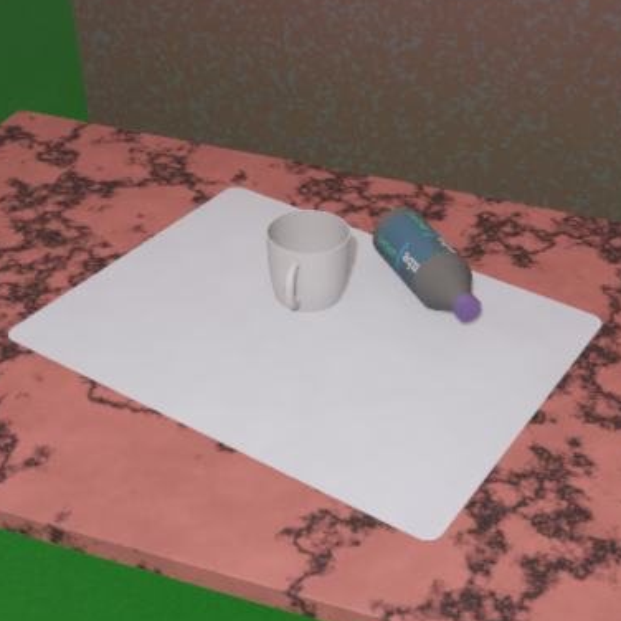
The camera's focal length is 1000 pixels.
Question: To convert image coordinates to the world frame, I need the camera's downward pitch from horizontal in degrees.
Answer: 36

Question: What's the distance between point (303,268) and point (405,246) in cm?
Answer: 13.0

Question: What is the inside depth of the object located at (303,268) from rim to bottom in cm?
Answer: 7.9

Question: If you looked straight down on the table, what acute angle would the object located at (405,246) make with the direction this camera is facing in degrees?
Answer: 23

